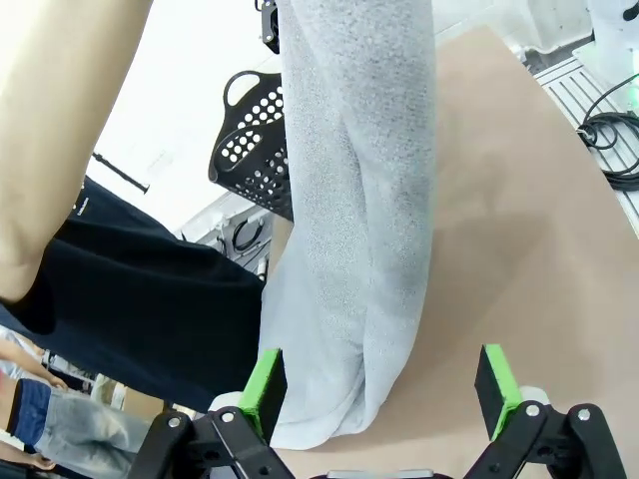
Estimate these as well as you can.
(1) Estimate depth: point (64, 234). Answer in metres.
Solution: 0.485 metres
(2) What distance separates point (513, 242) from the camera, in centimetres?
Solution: 39.7 centimetres
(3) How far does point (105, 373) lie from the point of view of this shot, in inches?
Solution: 20.6 inches
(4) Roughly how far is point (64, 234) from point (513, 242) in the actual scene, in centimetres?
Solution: 65.4 centimetres
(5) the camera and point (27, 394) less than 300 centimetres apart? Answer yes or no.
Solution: yes
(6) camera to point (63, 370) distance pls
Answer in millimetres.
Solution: 3053 millimetres
